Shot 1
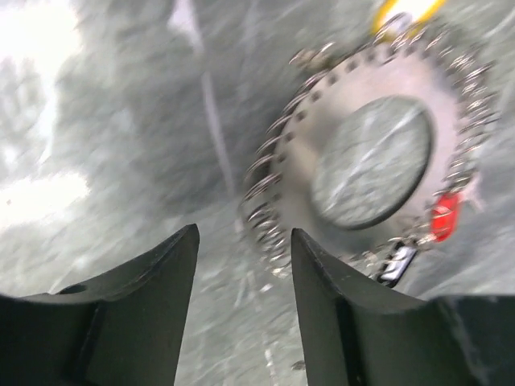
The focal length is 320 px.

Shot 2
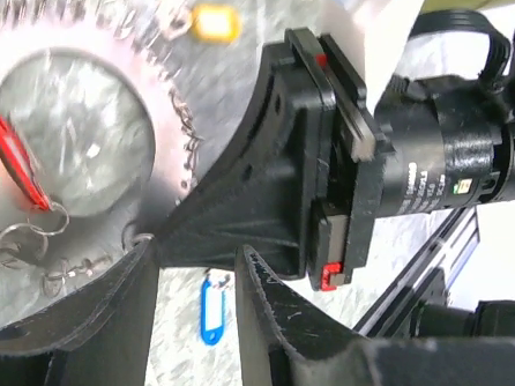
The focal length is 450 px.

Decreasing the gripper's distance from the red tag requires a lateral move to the left.
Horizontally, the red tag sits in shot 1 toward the right.
